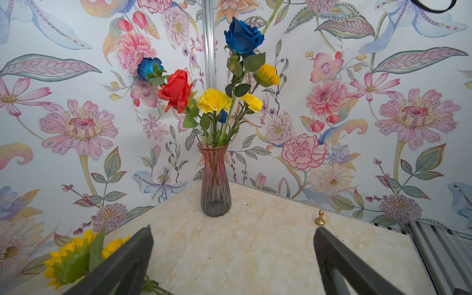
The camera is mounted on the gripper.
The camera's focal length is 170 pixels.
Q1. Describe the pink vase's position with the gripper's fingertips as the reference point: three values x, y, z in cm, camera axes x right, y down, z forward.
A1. (-5.6, 7.0, 41.0)

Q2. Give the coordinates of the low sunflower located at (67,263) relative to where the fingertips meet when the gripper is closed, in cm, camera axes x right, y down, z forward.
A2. (-28.7, 14.4, 19.0)

